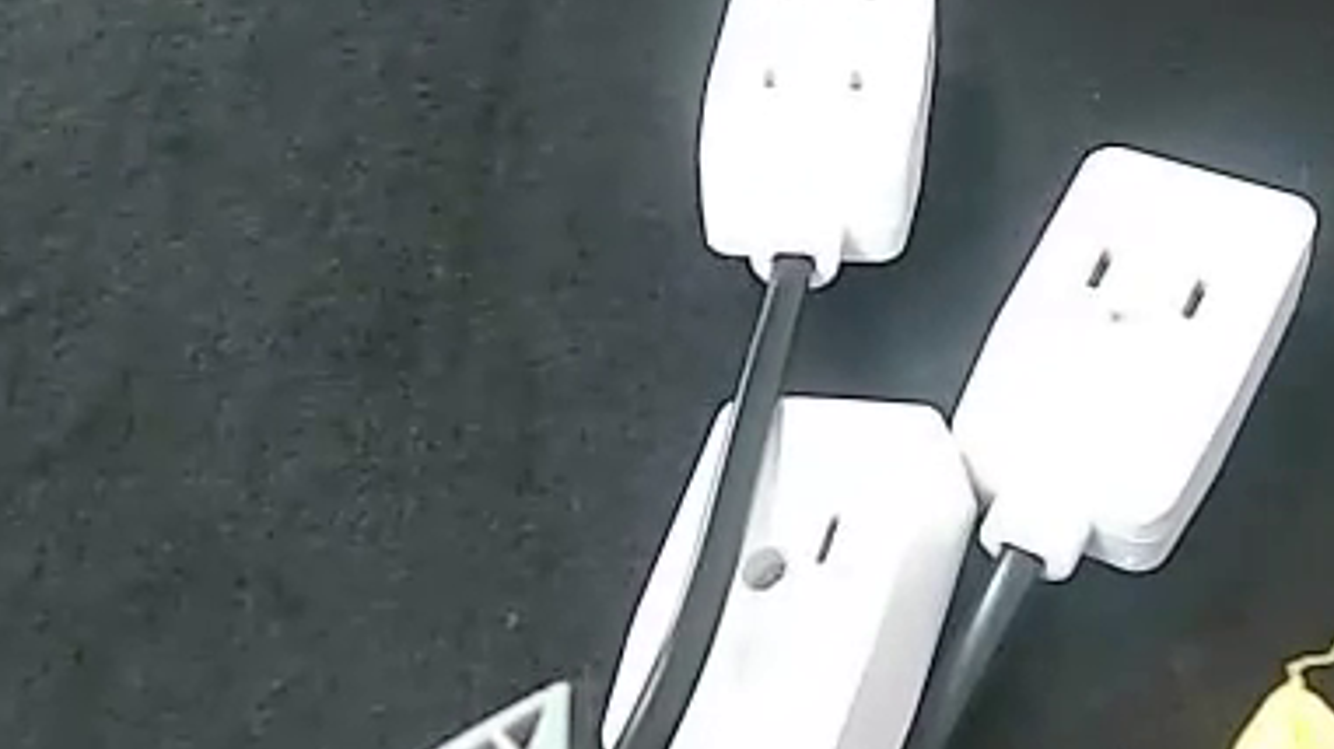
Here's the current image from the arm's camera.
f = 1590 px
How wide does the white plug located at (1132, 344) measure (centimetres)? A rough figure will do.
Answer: The white plug located at (1132, 344): about 3 centimetres.
